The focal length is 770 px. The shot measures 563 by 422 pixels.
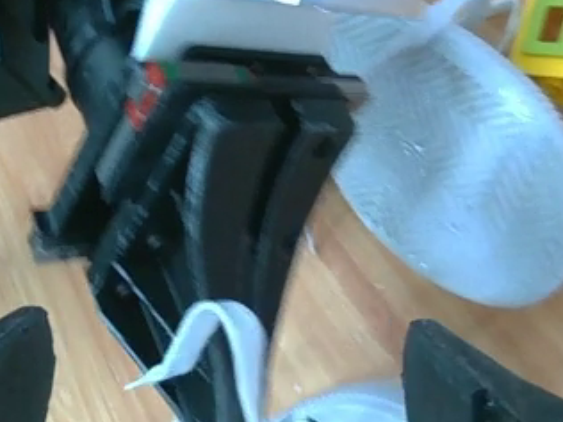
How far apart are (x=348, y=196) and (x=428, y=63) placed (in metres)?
0.074

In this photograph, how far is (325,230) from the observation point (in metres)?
0.403

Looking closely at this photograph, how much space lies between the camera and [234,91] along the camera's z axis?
0.203 m

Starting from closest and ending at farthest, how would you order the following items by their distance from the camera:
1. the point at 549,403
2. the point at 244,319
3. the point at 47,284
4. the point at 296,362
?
the point at 549,403 → the point at 244,319 → the point at 296,362 → the point at 47,284

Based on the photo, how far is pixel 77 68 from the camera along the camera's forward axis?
247 millimetres

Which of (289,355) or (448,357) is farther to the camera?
(289,355)

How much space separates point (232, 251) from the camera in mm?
218

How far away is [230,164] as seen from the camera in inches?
7.98

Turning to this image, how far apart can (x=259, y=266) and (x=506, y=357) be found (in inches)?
6.40

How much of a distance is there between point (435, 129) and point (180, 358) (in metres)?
0.148

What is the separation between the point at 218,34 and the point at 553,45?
0.190m

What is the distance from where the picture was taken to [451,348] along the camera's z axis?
4.70 inches

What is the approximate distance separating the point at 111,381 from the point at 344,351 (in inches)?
5.87

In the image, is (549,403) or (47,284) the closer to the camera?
(549,403)

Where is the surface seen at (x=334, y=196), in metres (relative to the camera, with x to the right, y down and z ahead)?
(0.027, -0.007, 0.407)

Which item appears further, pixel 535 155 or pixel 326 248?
pixel 326 248

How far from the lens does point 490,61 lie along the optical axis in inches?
11.90

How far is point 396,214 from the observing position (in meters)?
0.341

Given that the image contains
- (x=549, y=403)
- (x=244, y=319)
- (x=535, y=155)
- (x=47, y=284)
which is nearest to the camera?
(x=549, y=403)

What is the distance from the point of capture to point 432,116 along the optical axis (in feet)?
1.037

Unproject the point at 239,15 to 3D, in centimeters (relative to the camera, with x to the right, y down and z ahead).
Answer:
(-1.1, -5.1, 20.1)

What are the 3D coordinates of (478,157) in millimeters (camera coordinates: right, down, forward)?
(78, -21, 309)

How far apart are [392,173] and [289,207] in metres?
0.124
